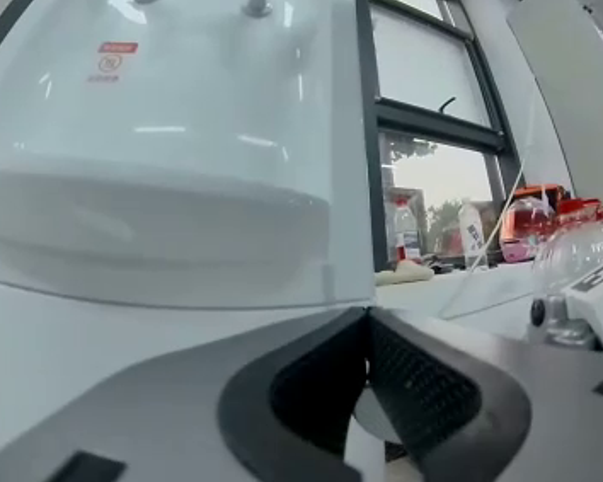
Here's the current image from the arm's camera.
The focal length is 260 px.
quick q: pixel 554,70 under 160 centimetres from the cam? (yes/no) yes
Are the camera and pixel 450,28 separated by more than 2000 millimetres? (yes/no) no
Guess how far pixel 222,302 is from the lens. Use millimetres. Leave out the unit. 127
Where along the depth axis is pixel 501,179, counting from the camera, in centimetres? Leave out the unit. 108.3
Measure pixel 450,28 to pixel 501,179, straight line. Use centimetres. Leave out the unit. 103.6
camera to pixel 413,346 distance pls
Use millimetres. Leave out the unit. 80
